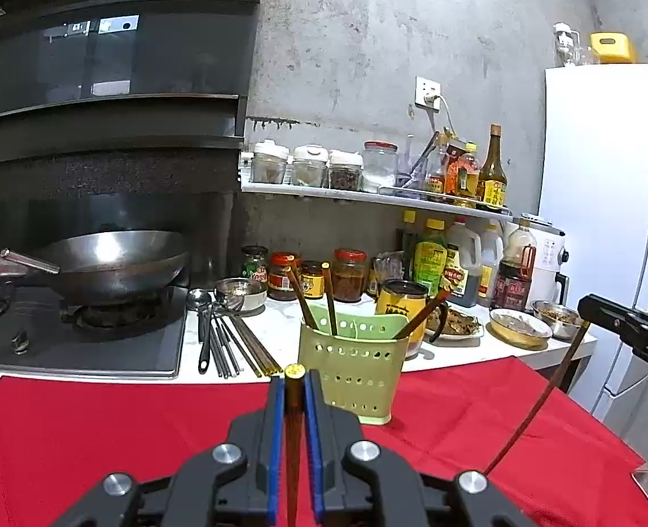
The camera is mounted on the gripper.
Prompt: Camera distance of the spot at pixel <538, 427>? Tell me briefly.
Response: 431 mm from the camera.

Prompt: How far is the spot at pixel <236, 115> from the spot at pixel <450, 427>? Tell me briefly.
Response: Estimated: 766 mm.

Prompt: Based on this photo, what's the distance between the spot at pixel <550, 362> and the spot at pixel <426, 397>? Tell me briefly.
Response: approx 508 mm

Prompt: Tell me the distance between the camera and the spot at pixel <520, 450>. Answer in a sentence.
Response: I'd say 382 mm.

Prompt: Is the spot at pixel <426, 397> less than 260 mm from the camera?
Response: no

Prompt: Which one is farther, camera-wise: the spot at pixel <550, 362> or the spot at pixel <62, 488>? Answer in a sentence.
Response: The spot at pixel <550, 362> is further away.

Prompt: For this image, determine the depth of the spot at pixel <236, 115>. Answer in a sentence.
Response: It's about 753 mm away.

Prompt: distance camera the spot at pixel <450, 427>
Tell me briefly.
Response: Roughly 435 mm from the viewpoint.

